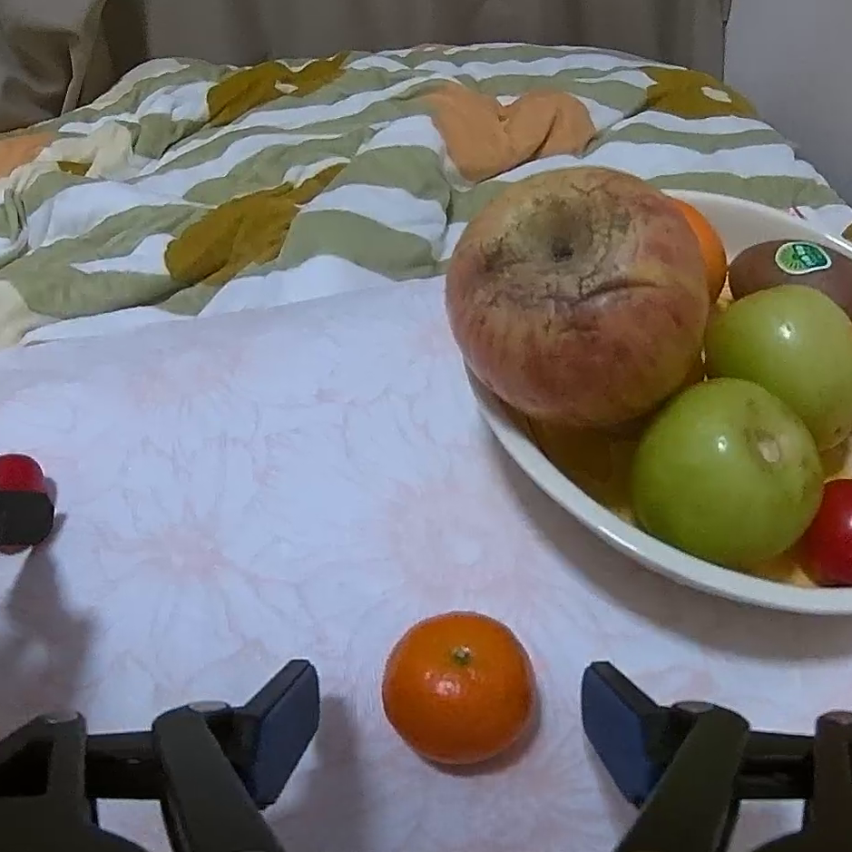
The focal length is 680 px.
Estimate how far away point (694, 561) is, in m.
0.157
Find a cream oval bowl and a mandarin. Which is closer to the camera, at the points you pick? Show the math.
Cream oval bowl: at (727, 582), depth ≈ 15.3 cm
Mandarin: at (457, 688), depth ≈ 13.0 cm
Comparison: 13.0 < 15.3
Closer to the camera: mandarin
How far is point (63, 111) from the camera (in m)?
0.962
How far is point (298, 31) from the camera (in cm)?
103.3
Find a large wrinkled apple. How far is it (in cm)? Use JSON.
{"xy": [572, 298], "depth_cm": 14.8}
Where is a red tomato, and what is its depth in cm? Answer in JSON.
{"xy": [850, 533], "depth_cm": 16.6}
